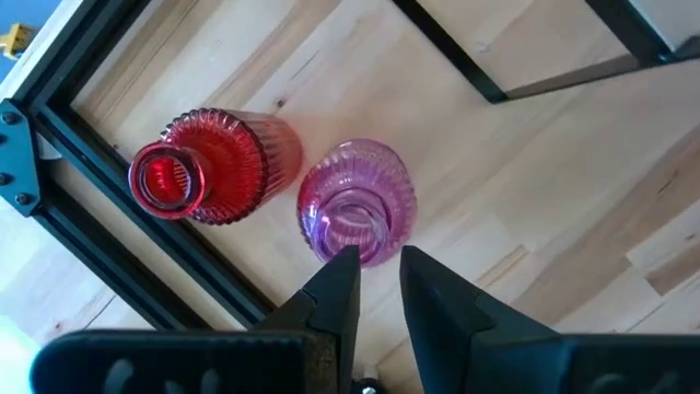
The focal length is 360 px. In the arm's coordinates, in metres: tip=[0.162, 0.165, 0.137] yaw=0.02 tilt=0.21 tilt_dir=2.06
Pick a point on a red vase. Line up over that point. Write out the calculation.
Red vase: at (208, 163)
Where the gripper would land: (387, 193)
Offset right in the picture: about -0.071 m
Offset up in the picture: about 0.028 m
Picture right, in the arm's axes = (cos(yaw), sin(yaw)) = (cos(0.02), sin(0.02)) = (1.000, 0.020)
Picture up, in the arm's axes = (-sin(yaw), cos(yaw)) = (-0.020, 1.000)
Move = offset right * picture right + offset up * picture up = -0.071 * (1.000, 0.020) + 0.028 * (-0.020, 1.000) = (-0.072, 0.027) m
Target = tip + move = (0.162, 0.165) + (-0.072, 0.027) = (0.090, 0.192) m
Distance to move = sqrt((-0.072)^2 + 0.027^2) = 0.077 m
Lined up before moving (within 0.02 m)? 0.077 >= 0.02, so no
